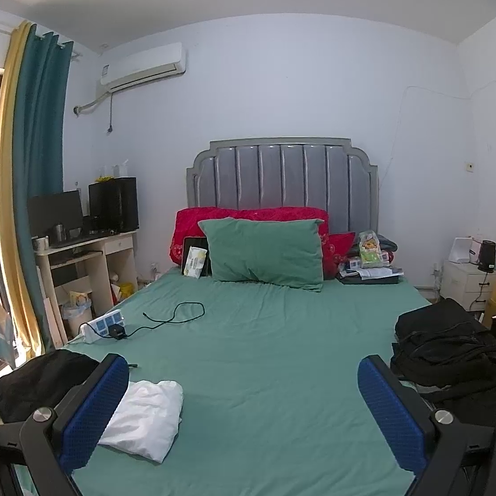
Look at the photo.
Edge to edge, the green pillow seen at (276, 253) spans 1.1 ft.
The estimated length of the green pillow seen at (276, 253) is 2.1 ft.
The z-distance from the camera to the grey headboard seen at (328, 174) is 6.1 ft.
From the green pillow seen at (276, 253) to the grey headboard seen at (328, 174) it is 2.9 ft.
